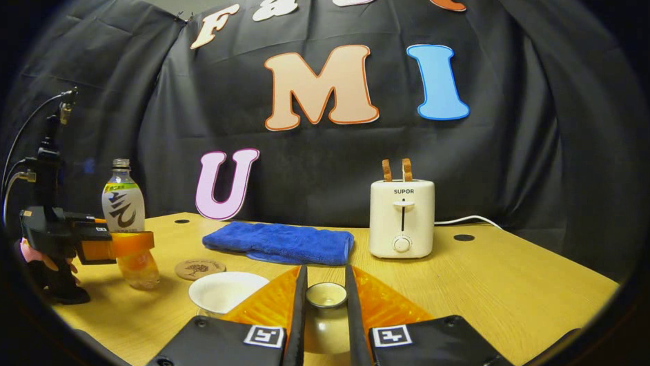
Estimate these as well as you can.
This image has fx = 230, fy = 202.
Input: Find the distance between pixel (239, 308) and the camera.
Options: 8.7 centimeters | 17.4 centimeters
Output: 8.7 centimeters
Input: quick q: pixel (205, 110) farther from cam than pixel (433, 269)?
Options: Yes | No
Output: Yes
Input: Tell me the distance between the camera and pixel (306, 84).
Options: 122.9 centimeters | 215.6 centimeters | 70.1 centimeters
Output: 70.1 centimeters
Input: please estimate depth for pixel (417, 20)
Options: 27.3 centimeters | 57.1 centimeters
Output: 57.1 centimeters
